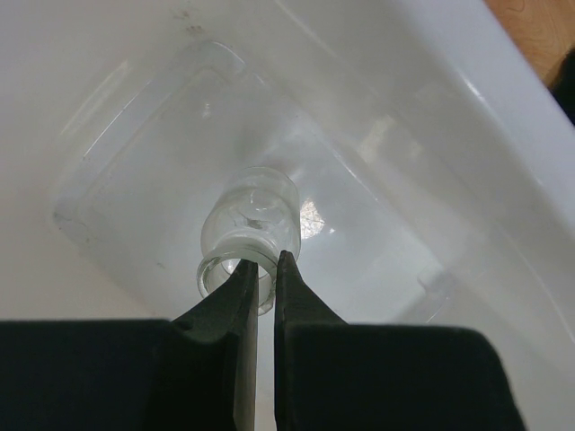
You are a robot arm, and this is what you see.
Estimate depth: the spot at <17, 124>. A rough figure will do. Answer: 23 centimetres
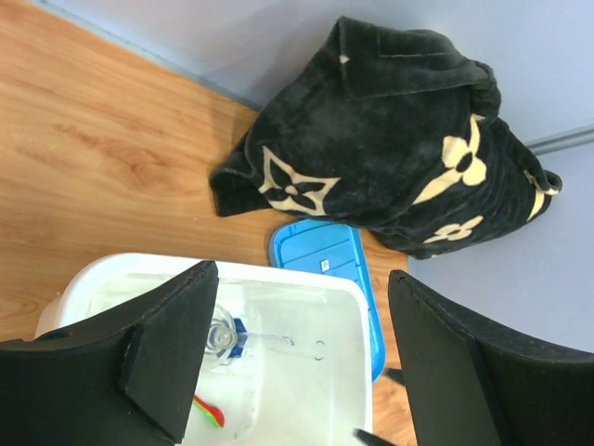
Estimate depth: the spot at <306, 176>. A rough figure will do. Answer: 52 centimetres
